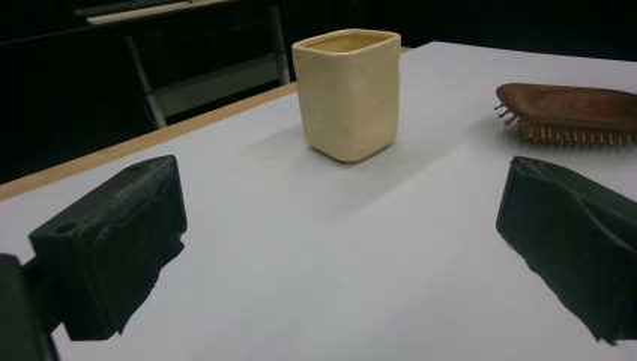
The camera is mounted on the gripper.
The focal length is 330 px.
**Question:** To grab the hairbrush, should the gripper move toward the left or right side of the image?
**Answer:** right

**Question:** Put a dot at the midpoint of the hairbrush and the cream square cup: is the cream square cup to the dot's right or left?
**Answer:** left

